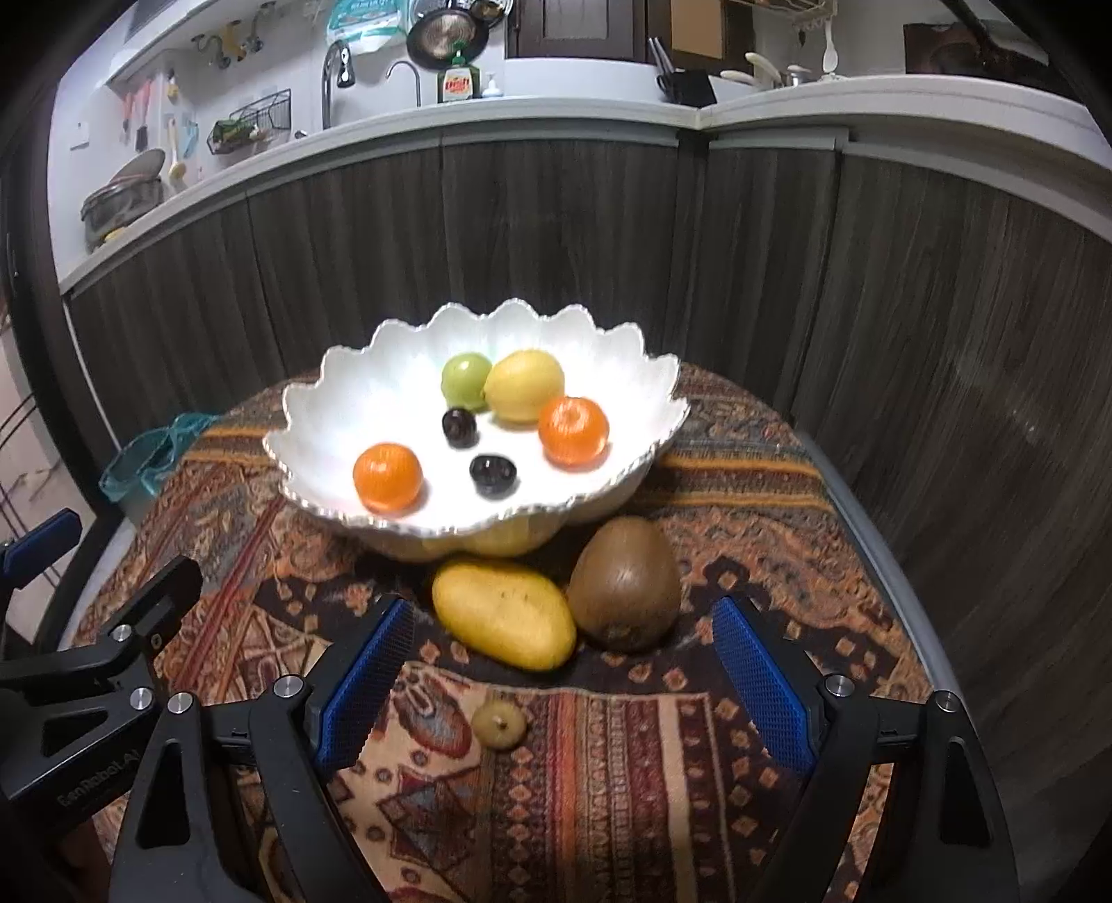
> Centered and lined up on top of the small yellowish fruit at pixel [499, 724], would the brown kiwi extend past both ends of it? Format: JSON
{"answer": "yes"}
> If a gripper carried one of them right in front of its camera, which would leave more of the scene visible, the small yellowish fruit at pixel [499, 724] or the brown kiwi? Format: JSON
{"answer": "the small yellowish fruit"}
